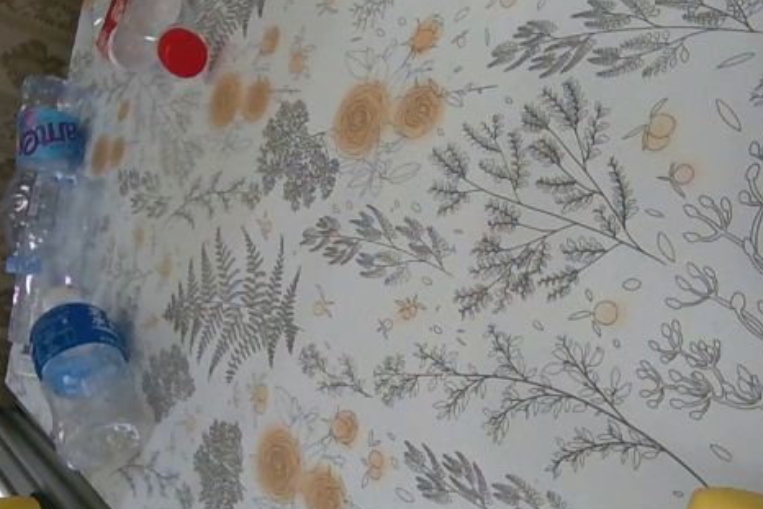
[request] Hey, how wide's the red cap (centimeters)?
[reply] That'd be about 3.3 cm.
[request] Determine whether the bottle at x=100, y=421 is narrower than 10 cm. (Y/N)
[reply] Y.
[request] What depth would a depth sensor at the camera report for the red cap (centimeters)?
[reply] That's 43.9 cm.
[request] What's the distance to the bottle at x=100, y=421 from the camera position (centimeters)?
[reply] 46.8 cm from the camera.
